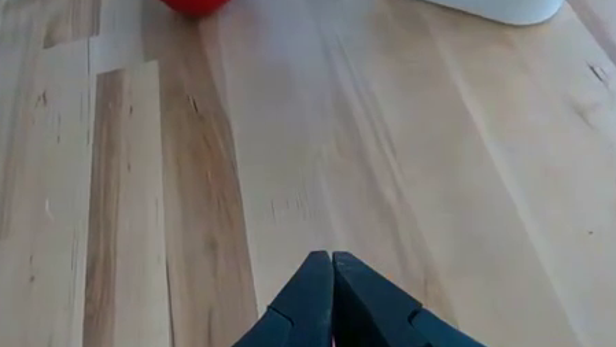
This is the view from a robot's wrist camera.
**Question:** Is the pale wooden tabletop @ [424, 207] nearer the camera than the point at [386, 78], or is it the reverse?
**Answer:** the pale wooden tabletop @ [424, 207]

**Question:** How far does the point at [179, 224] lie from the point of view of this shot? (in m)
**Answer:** 0.236 metres

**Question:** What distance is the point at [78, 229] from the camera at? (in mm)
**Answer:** 242 millimetres

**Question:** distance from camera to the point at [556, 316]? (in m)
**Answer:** 0.193 metres

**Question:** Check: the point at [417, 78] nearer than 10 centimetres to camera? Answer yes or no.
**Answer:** no

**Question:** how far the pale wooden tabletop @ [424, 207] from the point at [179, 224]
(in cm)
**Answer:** 12.9 centimetres

